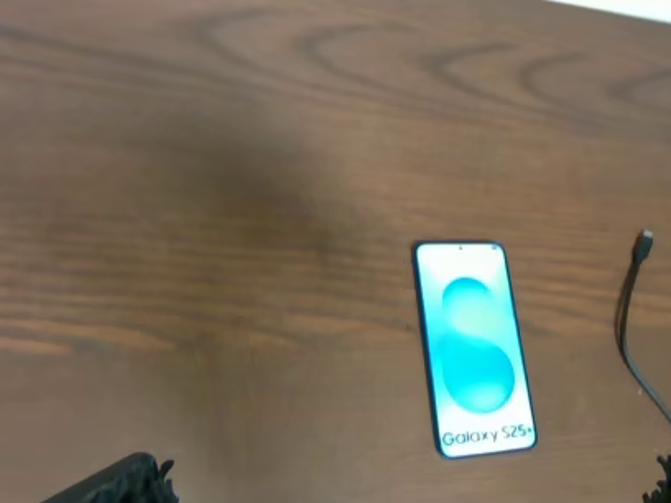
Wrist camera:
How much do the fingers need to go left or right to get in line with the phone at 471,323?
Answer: The sideways correction needed to align the end effector with the phone at 471,323 is 4.7 centimeters right.
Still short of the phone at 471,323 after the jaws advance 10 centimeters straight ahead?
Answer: Yes.
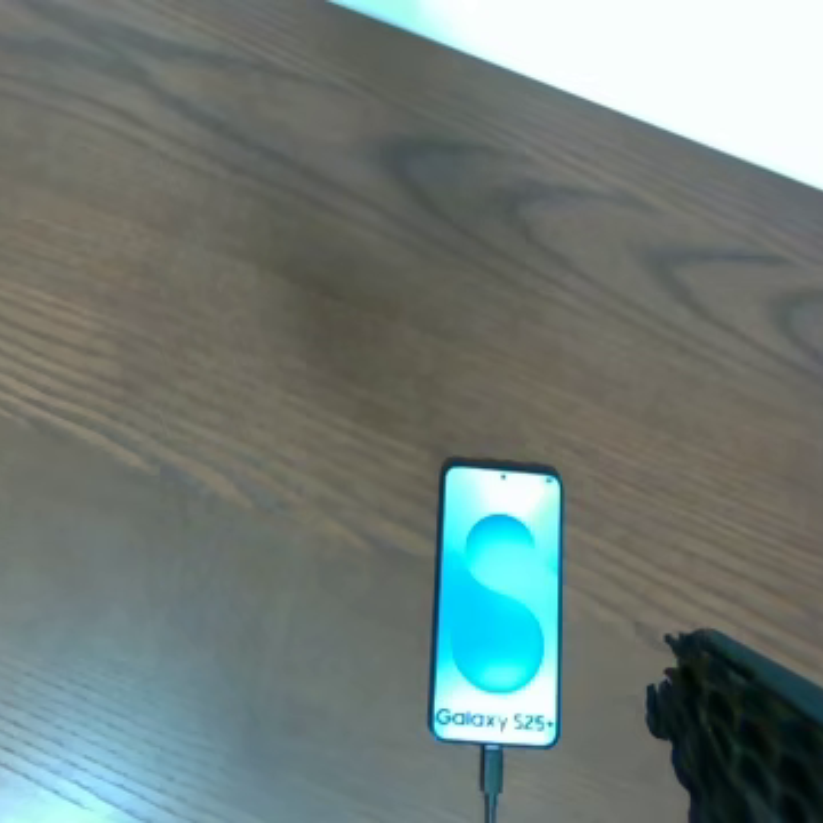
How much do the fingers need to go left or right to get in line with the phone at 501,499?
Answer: The sideways correction needed to align the end effector with the phone at 501,499 is 11.4 centimeters right.
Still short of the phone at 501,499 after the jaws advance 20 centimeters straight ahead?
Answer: Yes.
